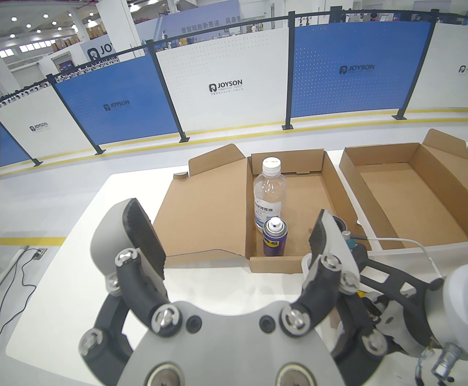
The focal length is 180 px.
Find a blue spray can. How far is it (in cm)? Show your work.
Position in the image: (275, 235)
Edges: (263, 236), (286, 236)
Span in the image = 286 − 263 = 23 px
True span ≈ 4.1 cm
Depth = focal length × true span ÷ span in the image = 180 × 4.1 ÷ 23 = 32.1 cm
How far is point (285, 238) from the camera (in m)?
0.31
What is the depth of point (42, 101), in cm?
224.0
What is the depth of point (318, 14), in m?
1.56
